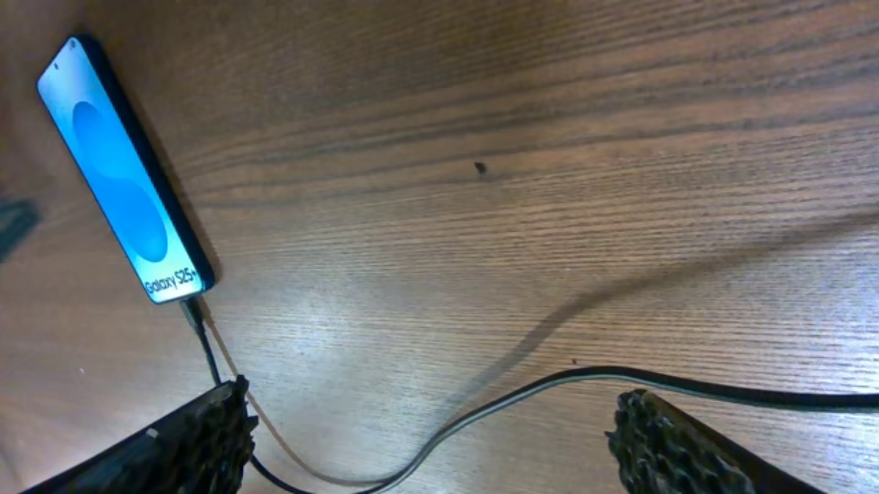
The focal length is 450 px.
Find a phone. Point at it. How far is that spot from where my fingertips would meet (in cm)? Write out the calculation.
Where the fingertips would meet: at (434, 409), depth: about 9.5 cm
Phone: at (77, 87), depth: about 25.8 cm
Ahead = object depth - fingertip depth = 25.8 - 9.5 = 16.3 cm
Right of the fingertips: about -21.0 cm
Down from the fingertips: about -12.8 cm
Total distance = sqrt(ahead^2 + right^2 + down^2) = sqrt(16.3^2 + (-21.0)^2 + (-12.8)^2) = 29.5 cm
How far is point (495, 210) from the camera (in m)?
0.175
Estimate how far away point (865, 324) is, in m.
0.133
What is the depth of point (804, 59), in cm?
11.9
